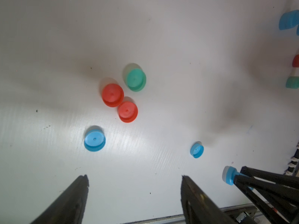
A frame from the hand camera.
[request] How much do the fingers need to go left or right to get in line with the green cap at [135, 79]?
[reply] 0.2 cm right.
[request] Please tell me how far I should go up or down in the gripper's frame to center on the red cap at [127, 112].
[reply] 1.3 cm up.
[request] How far back from the lens is the red cap at [127, 112]?
[reply] 16.6 cm.
[request] How far is the green cap at [135, 79] beyond where the jaws currently end, along the gripper axis?
[reply] 9.6 cm.
